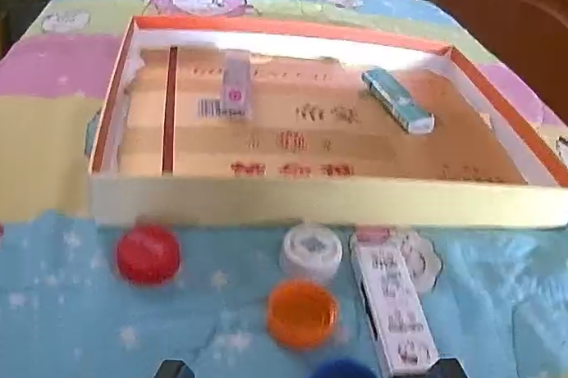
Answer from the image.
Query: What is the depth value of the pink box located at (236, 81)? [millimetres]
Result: 322
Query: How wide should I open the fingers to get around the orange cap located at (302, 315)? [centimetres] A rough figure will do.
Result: 3
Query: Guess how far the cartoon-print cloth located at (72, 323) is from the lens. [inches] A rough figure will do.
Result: 8
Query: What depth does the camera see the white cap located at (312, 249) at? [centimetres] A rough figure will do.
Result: 24
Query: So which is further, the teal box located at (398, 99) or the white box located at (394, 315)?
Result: teal box
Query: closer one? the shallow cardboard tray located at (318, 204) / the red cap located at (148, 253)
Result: red cap
